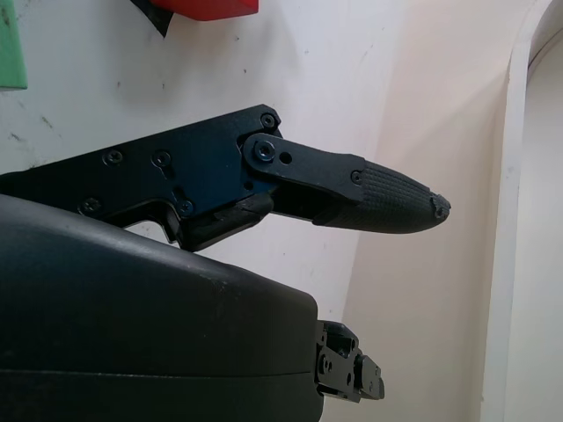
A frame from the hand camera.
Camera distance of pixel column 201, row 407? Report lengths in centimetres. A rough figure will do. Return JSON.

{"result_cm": 6}

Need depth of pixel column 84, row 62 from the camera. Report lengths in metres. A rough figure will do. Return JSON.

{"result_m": 0.18}

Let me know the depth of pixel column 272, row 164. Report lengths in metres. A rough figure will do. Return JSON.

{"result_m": 0.09}

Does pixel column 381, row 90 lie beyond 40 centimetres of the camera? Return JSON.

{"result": true}

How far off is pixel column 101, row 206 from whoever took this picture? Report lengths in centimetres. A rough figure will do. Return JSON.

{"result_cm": 7}

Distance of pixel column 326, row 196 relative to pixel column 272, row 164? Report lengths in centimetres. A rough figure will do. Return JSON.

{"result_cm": 2}

